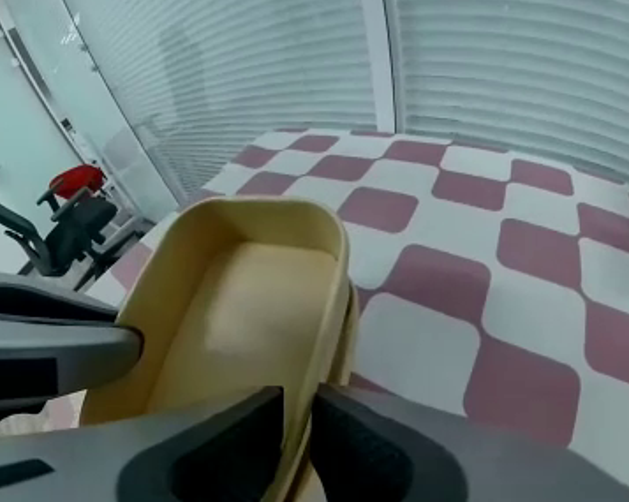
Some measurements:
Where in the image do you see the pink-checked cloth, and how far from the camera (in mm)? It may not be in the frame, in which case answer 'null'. (x=534, y=272), 198 millimeters
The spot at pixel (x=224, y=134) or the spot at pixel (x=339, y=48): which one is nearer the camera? The spot at pixel (x=339, y=48)
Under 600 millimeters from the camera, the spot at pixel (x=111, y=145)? No
